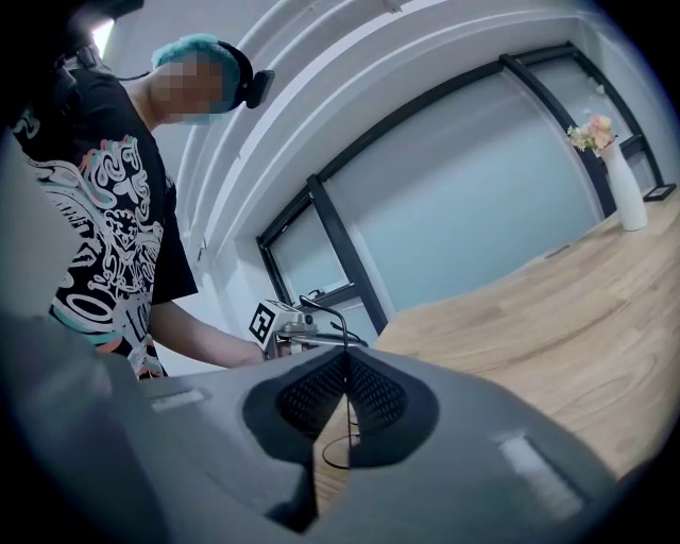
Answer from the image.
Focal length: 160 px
The camera is separated from pixel (336, 372) by 94 millimetres.
The vector from pixel (377, 247) to pixel (413, 345) has a length of 779 millimetres.
Along the camera's viewing axis, pixel (377, 247) is 1079 millimetres out.
The straight-line distance between pixel (267, 310) and pixel (440, 330) is 433 millimetres.
Pixel (336, 372) lies at a distance from pixel (436, 216) of about 1015 millimetres.
